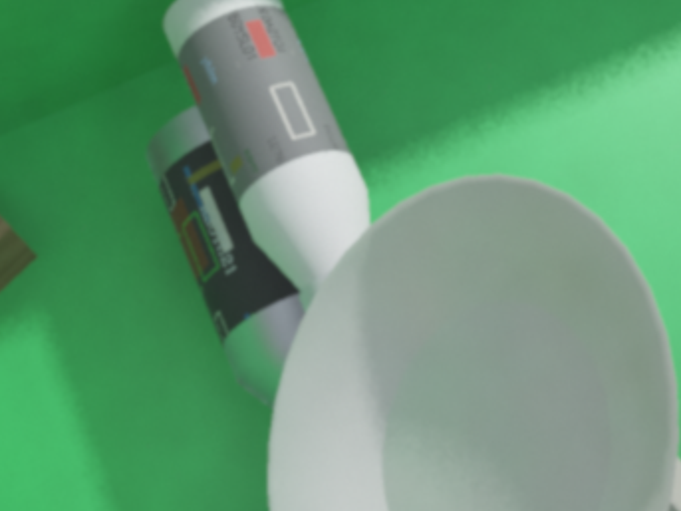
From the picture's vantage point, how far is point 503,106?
636mm

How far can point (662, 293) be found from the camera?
608mm

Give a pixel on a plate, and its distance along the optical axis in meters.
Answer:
(473, 450), 0.484 meters

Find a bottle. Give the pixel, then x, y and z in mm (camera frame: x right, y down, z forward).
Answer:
(269, 124), at (-25, -45, 536)

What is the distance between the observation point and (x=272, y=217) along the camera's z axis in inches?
20.90

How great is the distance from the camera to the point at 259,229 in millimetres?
537

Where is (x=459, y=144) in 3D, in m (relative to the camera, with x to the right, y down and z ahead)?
(0.048, -0.045, 0.633)

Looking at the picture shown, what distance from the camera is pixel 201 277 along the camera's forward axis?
0.581 metres

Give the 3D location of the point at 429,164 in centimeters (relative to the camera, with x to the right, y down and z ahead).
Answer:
(3.6, -3.7, 63.1)

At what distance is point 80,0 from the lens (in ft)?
1.904

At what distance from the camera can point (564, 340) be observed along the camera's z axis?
46.6 centimetres

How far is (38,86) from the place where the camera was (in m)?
0.627
